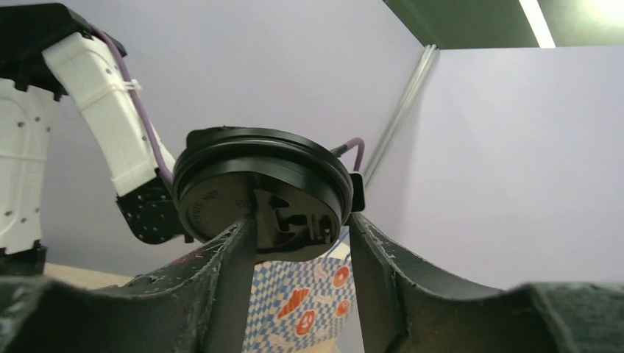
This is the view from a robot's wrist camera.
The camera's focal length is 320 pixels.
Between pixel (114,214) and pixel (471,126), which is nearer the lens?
pixel (114,214)

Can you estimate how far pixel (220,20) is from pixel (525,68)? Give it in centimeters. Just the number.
75

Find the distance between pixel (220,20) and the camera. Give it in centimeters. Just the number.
70

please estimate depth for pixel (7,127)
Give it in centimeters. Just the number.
34

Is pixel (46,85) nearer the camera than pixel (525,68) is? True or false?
True

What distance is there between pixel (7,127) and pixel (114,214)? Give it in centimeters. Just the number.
41

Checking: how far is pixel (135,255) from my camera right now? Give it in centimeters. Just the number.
76

